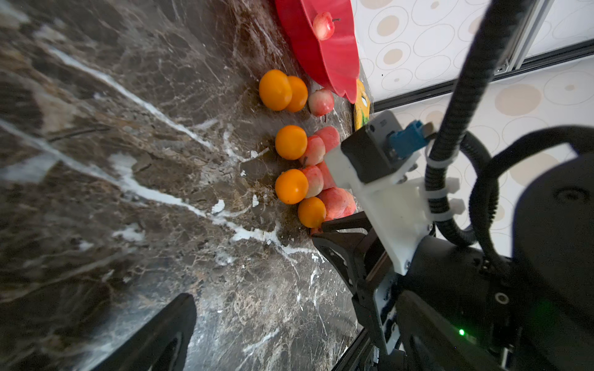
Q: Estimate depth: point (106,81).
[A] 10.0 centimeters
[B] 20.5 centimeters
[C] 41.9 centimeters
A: [A]
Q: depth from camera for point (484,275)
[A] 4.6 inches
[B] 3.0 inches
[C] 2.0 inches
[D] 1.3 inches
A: [A]
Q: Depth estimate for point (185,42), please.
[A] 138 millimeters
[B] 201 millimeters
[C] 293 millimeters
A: [A]
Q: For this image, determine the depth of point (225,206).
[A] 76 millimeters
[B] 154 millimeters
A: [B]
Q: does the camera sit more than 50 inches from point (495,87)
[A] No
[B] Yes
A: [A]
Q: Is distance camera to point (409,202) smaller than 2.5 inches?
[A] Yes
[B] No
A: [B]
